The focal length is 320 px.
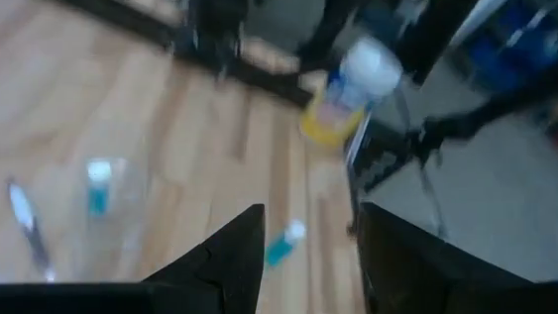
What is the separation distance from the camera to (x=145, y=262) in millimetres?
391

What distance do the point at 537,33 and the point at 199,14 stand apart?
4978 mm

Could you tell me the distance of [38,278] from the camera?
13.10 inches

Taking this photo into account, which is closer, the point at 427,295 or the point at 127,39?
the point at 427,295

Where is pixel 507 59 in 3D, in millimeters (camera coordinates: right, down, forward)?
(3069, -1303, 4188)

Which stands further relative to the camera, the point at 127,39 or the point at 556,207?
the point at 556,207

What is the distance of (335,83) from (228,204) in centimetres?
29.7

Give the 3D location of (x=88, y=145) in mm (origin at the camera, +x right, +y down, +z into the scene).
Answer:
(-262, -16, 446)

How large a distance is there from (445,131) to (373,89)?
0.34 metres

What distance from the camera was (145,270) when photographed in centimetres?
38.5

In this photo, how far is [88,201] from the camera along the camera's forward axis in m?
0.40

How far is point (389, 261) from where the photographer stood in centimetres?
8.1

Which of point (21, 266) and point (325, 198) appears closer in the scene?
point (21, 266)

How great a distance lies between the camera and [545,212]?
3151 mm

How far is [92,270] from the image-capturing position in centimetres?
36.0

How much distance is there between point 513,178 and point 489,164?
0.38 meters

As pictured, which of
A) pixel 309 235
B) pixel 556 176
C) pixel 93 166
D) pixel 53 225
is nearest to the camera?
pixel 93 166

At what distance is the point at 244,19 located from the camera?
23.28 inches

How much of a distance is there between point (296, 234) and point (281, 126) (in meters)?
0.31

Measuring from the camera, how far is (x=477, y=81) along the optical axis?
4.43m

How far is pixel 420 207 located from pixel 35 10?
2235 mm

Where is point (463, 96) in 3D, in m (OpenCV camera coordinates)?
(2.307, -0.757, 3.935)

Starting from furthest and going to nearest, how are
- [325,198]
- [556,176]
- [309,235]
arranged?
1. [556,176]
2. [325,198]
3. [309,235]
